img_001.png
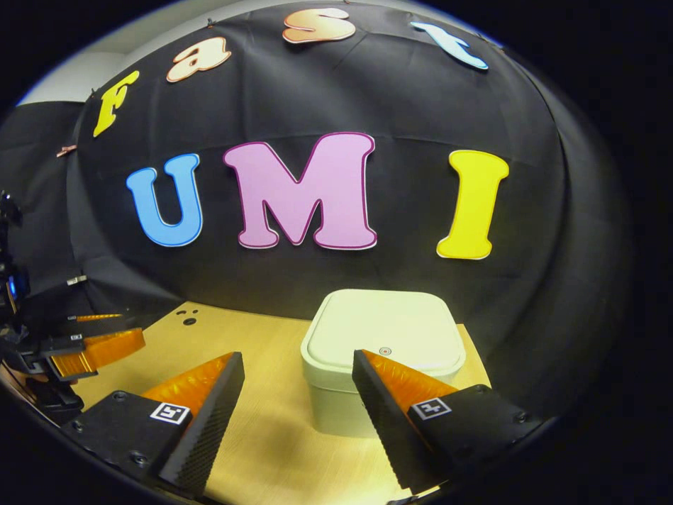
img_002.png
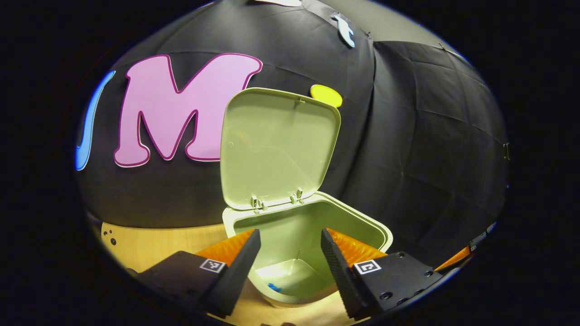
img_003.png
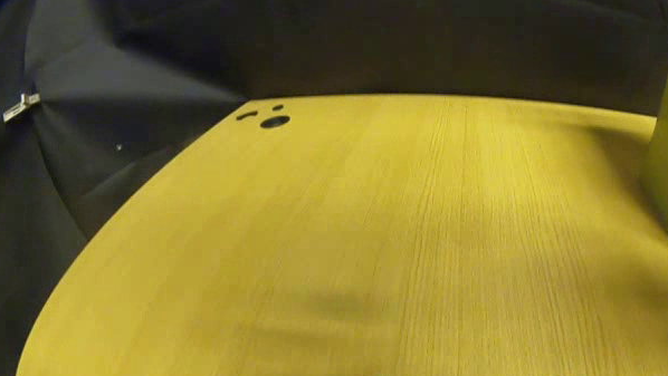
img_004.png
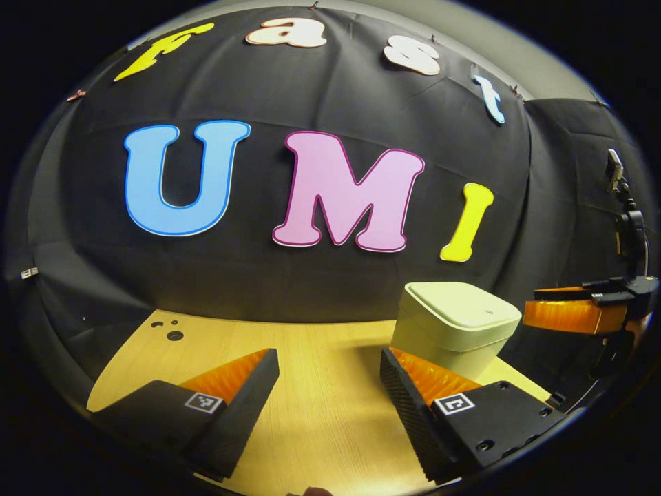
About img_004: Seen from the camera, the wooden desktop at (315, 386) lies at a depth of 0.41 m.
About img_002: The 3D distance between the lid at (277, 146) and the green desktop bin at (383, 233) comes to 0.23 m.
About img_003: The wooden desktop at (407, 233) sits 0.34 m from the camera.
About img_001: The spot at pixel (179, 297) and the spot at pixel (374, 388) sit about 0.88 m from each other.
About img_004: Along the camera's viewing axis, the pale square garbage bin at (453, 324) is 0.27 m out.
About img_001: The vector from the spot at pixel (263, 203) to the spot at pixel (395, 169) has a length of 0.31 m.
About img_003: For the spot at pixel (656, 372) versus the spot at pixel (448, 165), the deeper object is the spot at pixel (448, 165).
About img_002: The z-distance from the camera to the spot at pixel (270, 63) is 0.29 m.
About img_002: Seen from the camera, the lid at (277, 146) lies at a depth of 0.21 m.
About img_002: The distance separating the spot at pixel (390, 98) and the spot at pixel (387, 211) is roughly 0.67 m.
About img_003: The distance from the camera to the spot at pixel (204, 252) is 0.37 m.
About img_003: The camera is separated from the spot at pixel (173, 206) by 0.47 m.
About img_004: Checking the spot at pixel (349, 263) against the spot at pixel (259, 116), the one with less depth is the spot at pixel (259, 116).
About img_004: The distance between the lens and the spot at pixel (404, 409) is 0.08 m.
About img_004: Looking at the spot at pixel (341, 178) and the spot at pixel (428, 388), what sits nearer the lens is the spot at pixel (428, 388).
